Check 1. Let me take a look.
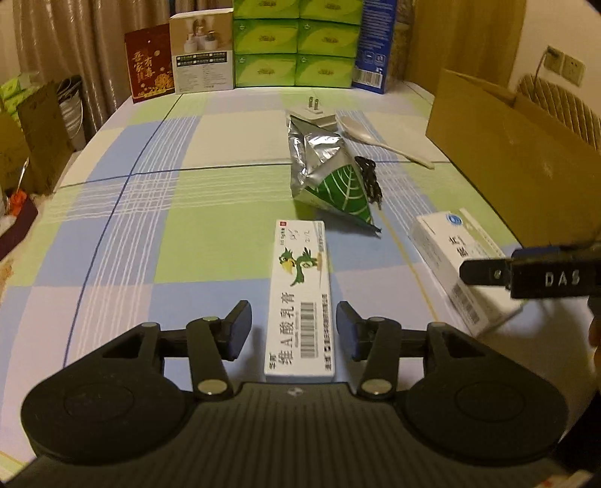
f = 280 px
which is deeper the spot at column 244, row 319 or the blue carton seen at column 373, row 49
The blue carton seen at column 373, row 49.
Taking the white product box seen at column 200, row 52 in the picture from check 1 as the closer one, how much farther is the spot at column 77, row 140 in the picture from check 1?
630mm.
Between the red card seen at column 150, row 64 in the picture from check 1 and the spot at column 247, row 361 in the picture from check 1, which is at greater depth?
The red card seen at column 150, row 64 in the picture from check 1.
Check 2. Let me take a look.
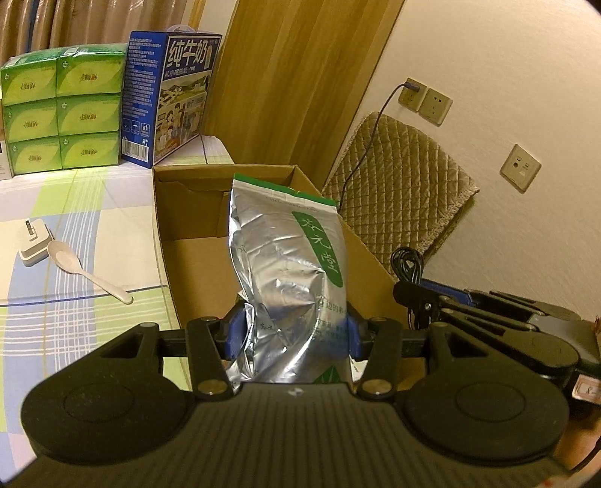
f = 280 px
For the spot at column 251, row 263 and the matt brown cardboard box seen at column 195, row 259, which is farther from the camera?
The matt brown cardboard box seen at column 195, row 259.
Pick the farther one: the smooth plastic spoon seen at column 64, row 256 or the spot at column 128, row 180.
The spot at column 128, row 180.
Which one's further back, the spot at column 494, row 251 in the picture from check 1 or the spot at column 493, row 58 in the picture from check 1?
The spot at column 493, row 58 in the picture from check 1.
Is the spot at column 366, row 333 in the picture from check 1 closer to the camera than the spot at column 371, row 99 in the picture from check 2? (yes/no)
Yes.
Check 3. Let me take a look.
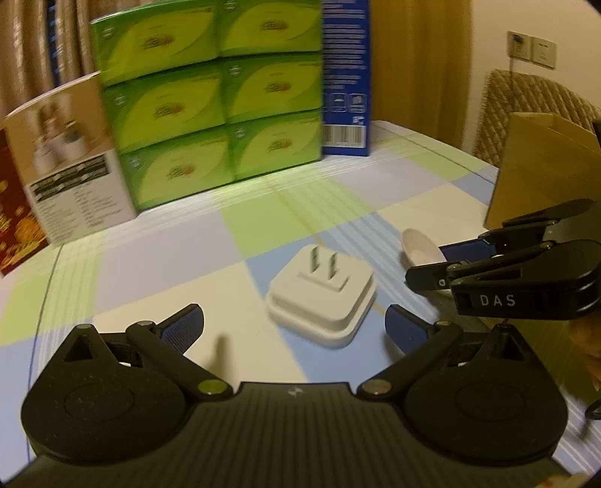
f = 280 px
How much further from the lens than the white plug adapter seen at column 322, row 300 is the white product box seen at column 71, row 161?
64mm.
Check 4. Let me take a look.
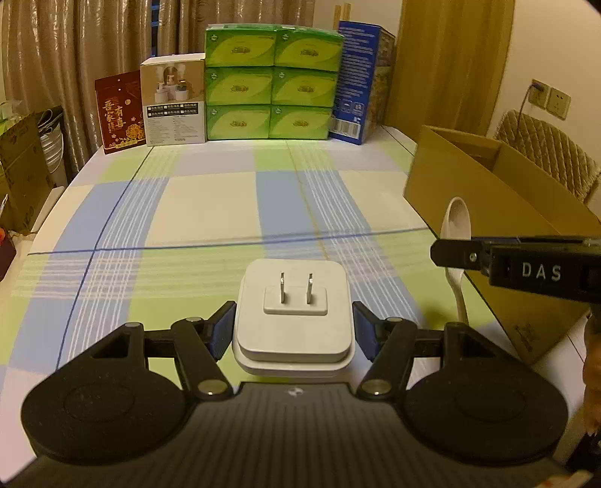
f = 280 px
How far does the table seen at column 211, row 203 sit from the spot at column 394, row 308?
278mm.
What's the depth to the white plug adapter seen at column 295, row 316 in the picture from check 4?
126mm.
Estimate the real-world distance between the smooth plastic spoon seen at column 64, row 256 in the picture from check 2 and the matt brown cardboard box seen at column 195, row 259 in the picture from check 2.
204mm.
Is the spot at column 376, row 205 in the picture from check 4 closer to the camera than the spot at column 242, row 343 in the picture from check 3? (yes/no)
No.
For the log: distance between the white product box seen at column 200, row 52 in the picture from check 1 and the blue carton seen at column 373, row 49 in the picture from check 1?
379mm.
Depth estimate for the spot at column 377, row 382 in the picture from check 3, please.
62mm.
